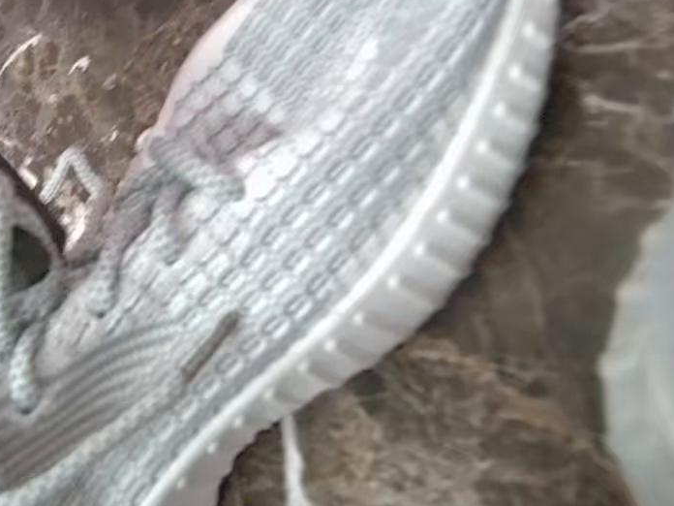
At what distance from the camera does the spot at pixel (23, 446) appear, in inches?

Maybe 5.1 inches.

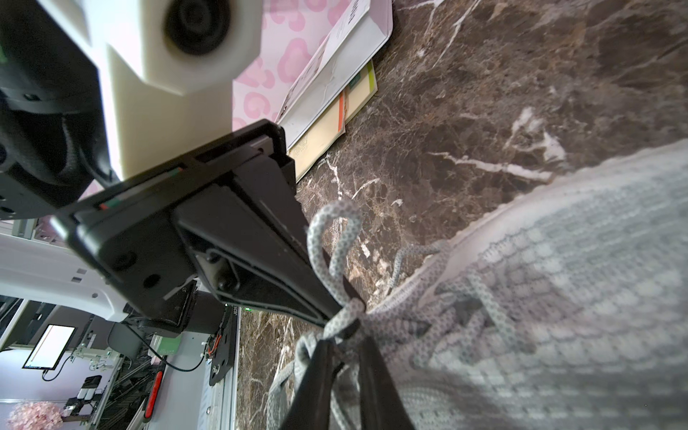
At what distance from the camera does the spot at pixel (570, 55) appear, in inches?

Maybe 5.8 inches.

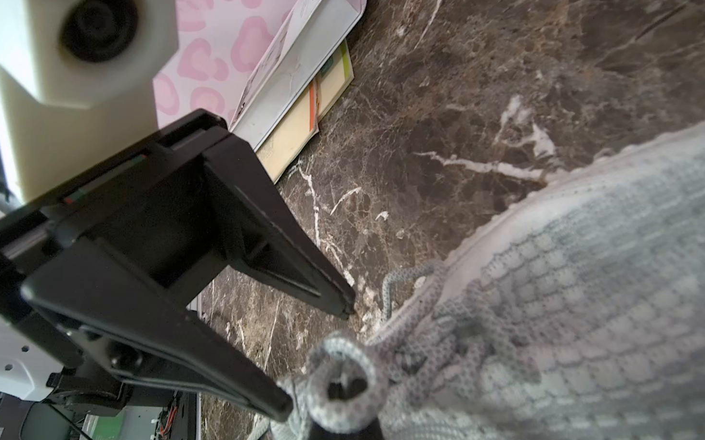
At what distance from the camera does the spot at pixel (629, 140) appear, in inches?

Maybe 5.4 inches.

